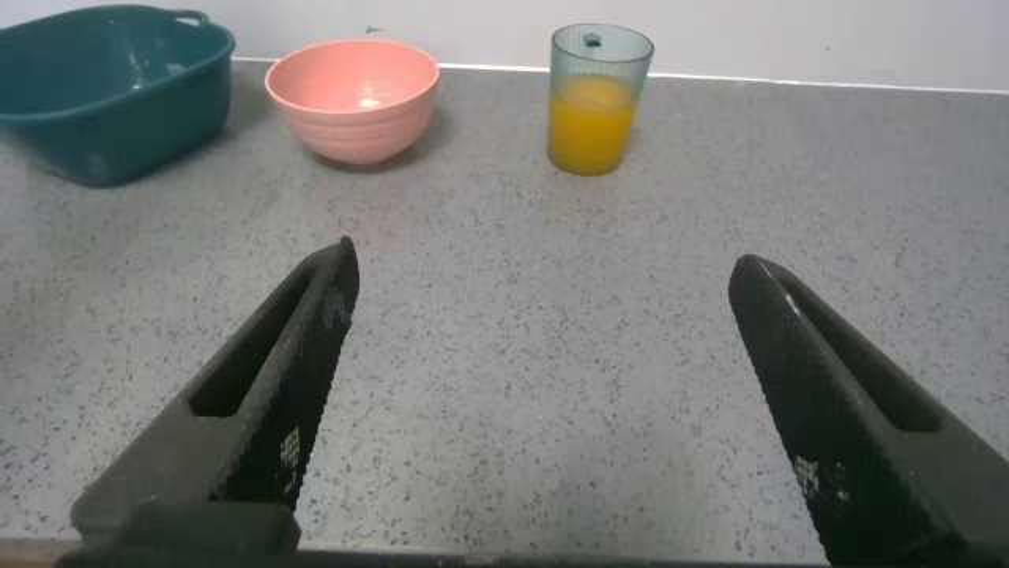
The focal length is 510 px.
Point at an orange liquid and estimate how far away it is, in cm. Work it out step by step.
Pixel: (593, 104)
Opposite edges: (551, 123), (629, 127)
Apparent span = √((629 - 551)² + (127 - 123)²) = 78 px
Actual span ≈ 6.8 cm
Depth = focal length · actual span / apparent span = 510 · 6.8 / 78 = 44.5 cm
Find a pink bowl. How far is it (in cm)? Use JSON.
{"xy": [352, 87], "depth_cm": 50.9}
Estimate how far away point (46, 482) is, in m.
0.26
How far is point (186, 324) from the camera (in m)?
0.34
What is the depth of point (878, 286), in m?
0.38
